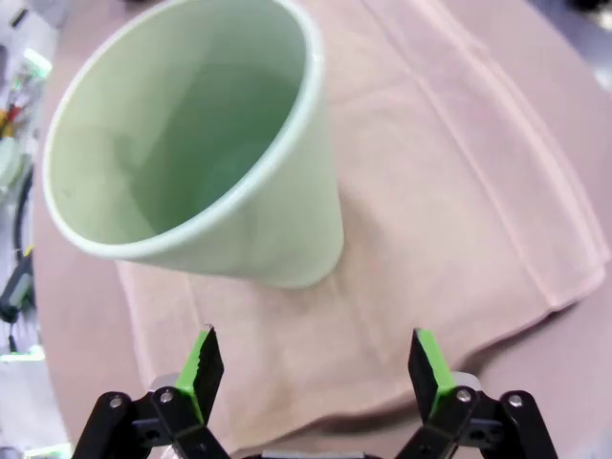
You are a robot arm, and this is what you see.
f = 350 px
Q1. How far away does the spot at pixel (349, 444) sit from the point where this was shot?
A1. about 19.2 cm

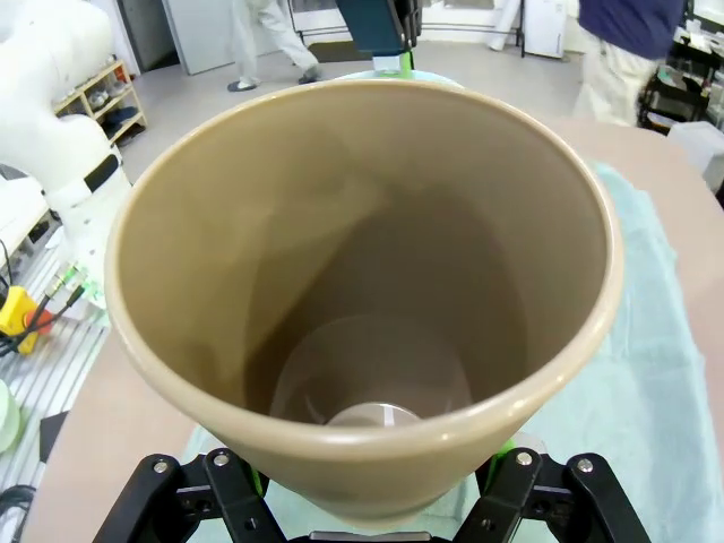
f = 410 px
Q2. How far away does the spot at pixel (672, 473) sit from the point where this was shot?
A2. about 17.3 cm

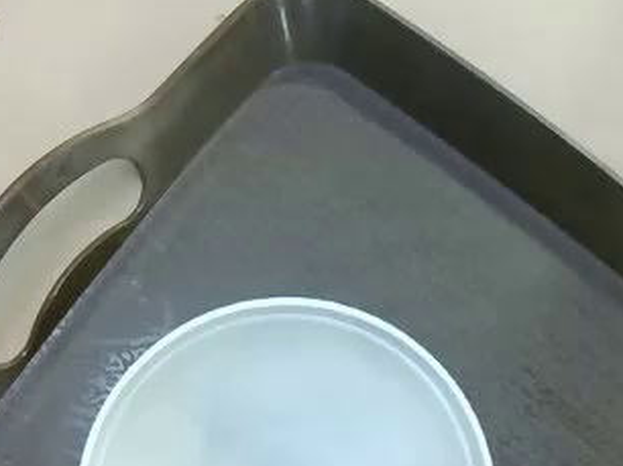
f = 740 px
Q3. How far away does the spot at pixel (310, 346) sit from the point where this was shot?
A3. about 20.5 cm

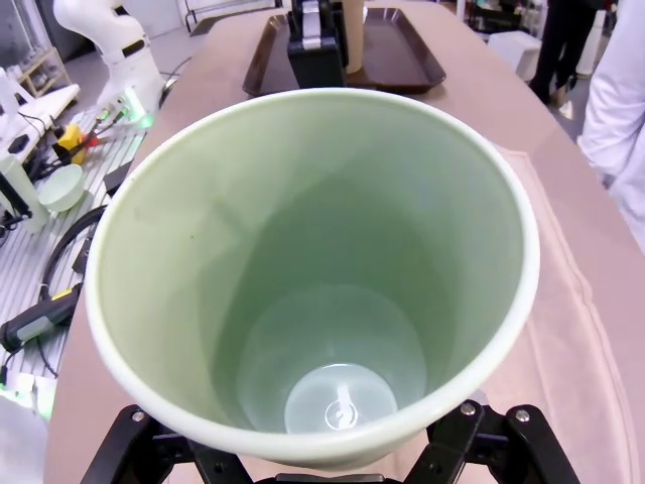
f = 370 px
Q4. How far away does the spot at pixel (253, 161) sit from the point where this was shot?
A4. about 11.8 cm

